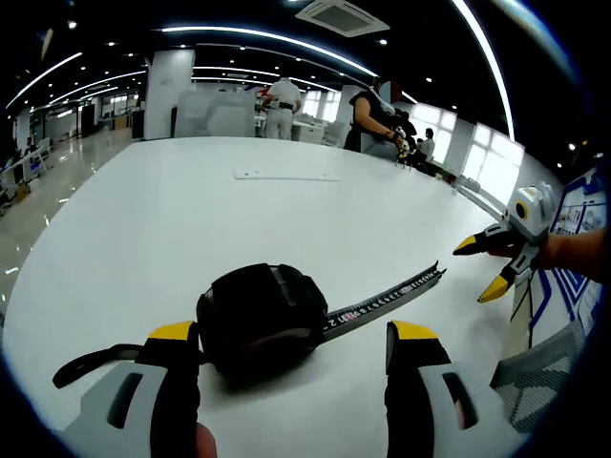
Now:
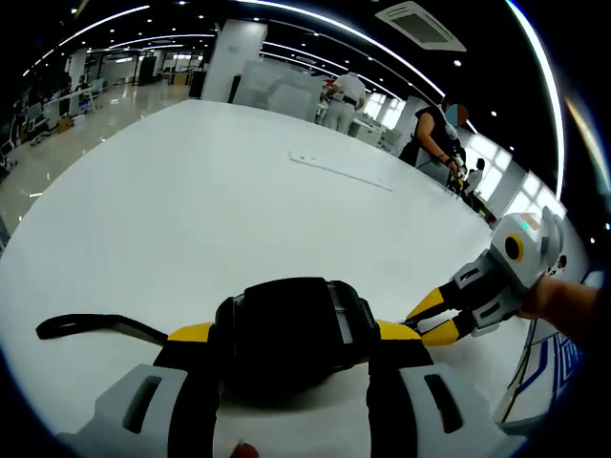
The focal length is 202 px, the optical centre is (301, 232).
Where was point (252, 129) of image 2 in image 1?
[197, 158]
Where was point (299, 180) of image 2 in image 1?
[250, 196]
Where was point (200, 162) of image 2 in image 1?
[156, 203]
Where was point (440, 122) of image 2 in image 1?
[375, 103]
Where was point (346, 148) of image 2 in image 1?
[290, 153]
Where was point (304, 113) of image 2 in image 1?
[243, 129]
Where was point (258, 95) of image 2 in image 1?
[197, 123]
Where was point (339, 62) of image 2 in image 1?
[269, 70]
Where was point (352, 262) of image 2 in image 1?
[316, 256]
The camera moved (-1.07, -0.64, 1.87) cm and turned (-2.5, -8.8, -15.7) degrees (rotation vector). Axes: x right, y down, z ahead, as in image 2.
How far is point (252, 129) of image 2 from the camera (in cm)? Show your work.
Same point in image 1: (197, 158)
Lens distortion: too large to triangulate
Depth ≈ 51.6 cm
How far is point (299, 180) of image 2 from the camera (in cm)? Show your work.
Same point in image 1: (250, 196)
Lens distortion: small
Corrected for the turn = (250, 196) rotated by (2.5, 8.8, 15.7) degrees = (294, 180)
Parallax in x = 294 - 299 = -5 px, too small to triangulate
Depth ≈ 35.2 cm
